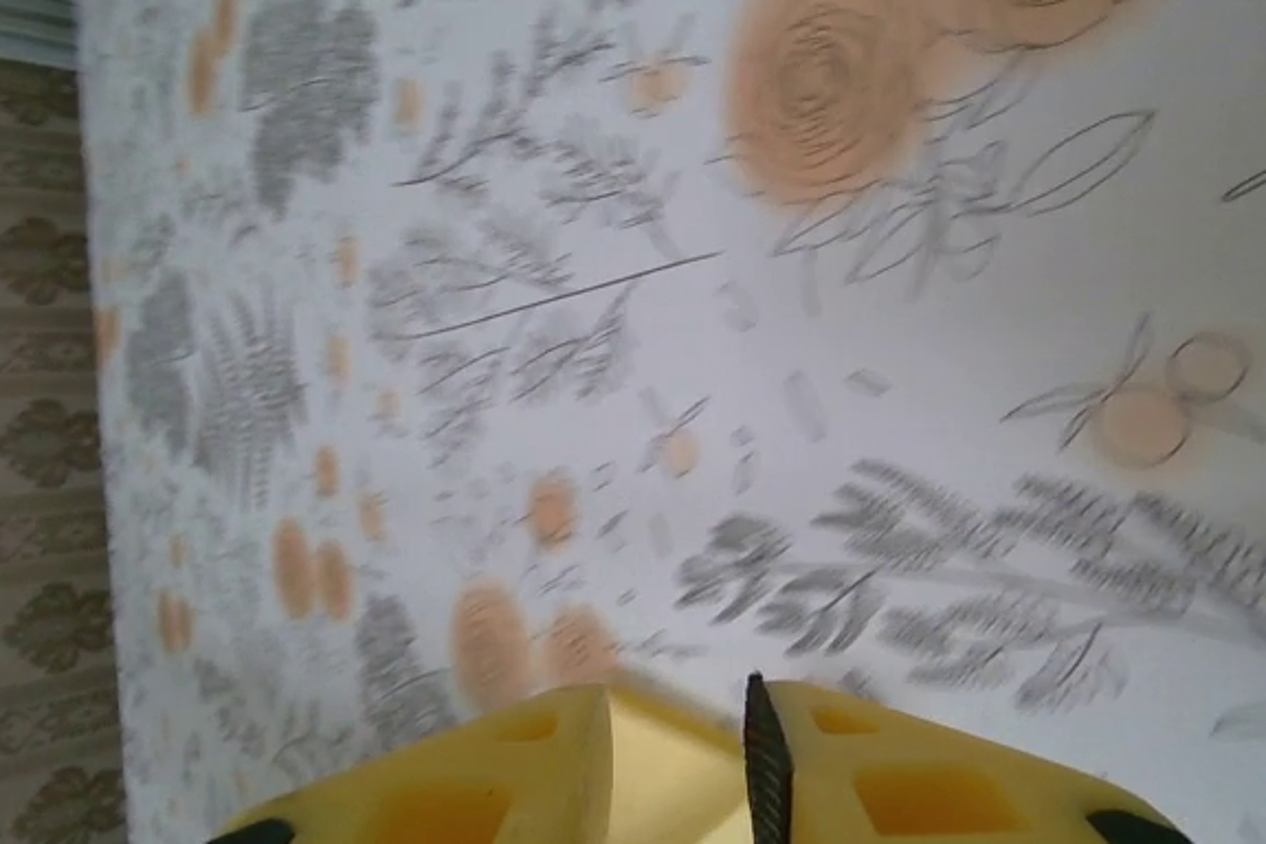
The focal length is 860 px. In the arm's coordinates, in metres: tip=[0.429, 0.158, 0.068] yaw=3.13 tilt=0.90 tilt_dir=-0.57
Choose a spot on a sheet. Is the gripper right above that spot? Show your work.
Sheet: at (827, 273)
Going straight down, the gripper lands at: (958, 612)
Offset right in the image ≈ -0.023 m
Offset up in the image ≈ 0.056 m
Image right, in the arm's axes = (cos(yaw), sin(yaw)) = (cos(3.13), sin(3.13)) = (-1.000, 0.012)
Image up, in the arm's axes = (-sin(yaw), cos(yaw)) = (-0.012, -1.000)
Move = offset right * image right + offset up * image up = -0.023 * (-1.000, 0.012) + 0.056 * (-0.012, -1.000) = (0.022, -0.056) m
New position = tip + move = (0.429, 0.158) + (0.022, -0.056) = (0.451, 0.102) m
Length of the move = sqrt(0.022^2 + (-0.056)^2) = 0.060 m
Lined up (within 0.02 m)? 0.060 >= 0.02, so no
